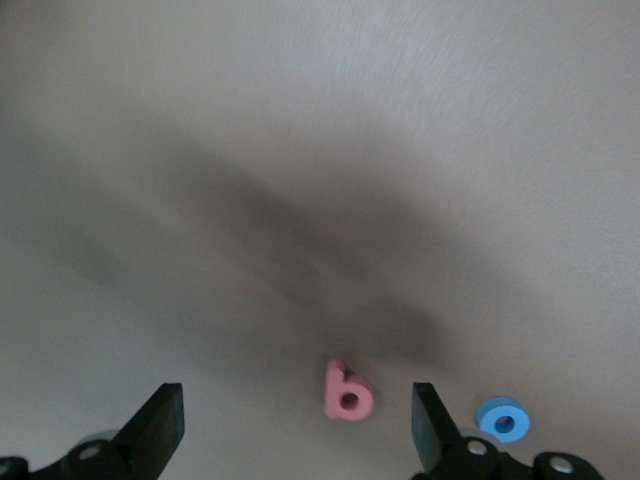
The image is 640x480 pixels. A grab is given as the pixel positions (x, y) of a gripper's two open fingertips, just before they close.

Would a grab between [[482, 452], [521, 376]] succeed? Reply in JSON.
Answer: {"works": true}

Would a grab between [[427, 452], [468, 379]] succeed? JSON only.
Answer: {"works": false, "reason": "misses"}

